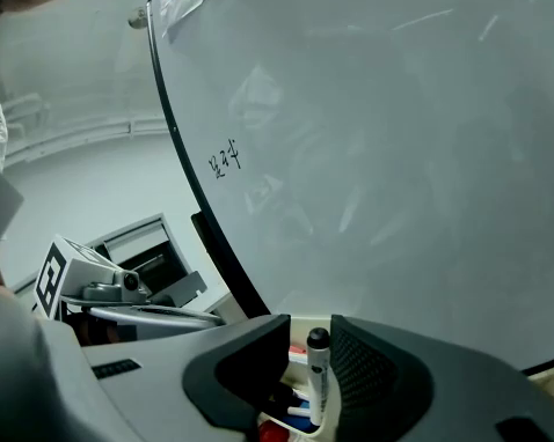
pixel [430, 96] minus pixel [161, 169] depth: -199.9 cm
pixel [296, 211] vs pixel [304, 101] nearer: Pixel [304, 101]
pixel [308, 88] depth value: 10.0 cm
